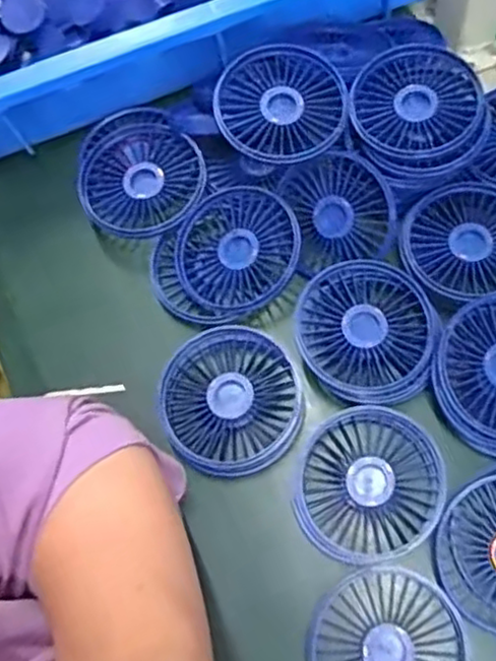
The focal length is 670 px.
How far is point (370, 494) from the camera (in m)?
0.400
